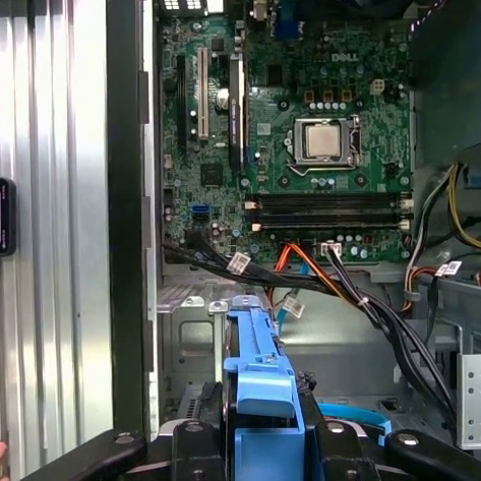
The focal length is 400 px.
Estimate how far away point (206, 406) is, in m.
0.128
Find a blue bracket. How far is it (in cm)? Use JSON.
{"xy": [266, 453], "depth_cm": 11.9}
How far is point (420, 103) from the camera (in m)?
0.391
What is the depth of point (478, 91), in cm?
29.5
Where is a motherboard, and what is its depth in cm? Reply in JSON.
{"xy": [287, 114], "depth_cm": 39.4}
